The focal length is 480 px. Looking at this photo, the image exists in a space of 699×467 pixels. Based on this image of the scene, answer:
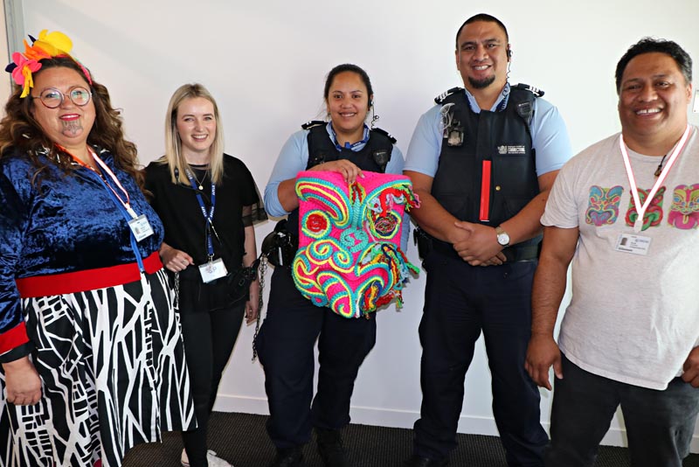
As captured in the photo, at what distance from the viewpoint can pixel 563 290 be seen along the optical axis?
6.01 ft

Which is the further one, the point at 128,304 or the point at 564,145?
the point at 564,145

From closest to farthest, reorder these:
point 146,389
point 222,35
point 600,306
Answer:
point 600,306 < point 146,389 < point 222,35

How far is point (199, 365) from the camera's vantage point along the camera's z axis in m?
2.23

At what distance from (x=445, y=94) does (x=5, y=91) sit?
9.01 feet

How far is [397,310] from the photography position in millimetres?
3047

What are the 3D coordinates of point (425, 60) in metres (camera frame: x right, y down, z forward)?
(0.44, -1.01, 2.82)

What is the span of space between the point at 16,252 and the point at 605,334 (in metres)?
1.98

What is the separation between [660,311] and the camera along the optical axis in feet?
4.95

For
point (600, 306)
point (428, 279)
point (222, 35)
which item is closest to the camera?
point (600, 306)

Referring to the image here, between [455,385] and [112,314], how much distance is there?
1635mm

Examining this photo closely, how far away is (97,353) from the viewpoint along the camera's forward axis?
5.73 ft

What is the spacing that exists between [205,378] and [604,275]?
1751 mm

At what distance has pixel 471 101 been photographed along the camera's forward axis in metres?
2.34

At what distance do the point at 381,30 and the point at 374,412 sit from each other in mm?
2382

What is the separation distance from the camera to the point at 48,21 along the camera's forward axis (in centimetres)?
307

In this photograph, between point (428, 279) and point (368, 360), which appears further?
point (368, 360)

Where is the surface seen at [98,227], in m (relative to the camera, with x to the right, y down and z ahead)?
(-0.91, -0.02, 1.73)

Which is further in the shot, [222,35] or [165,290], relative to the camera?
[222,35]

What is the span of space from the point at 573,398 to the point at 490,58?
58.8 inches

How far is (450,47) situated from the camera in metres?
2.79

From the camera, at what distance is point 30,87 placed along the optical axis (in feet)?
5.67

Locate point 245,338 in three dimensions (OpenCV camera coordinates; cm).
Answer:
(-69, 69, 320)
